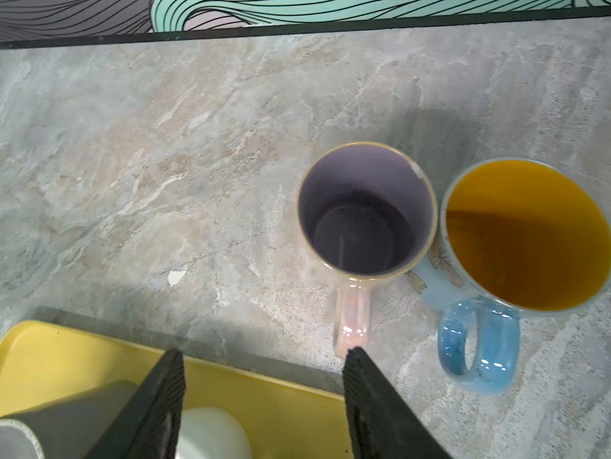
Q: From the camera's view, to catch the blue mug located at 526,237 before it topples sideways into the pink mug located at 366,208, put the support on its left or right side?
A: left
Q: Suppose the blue mug located at 526,237 gets carried past the pink mug located at 366,208 to its far side. Would it go right or left across the image?
A: left
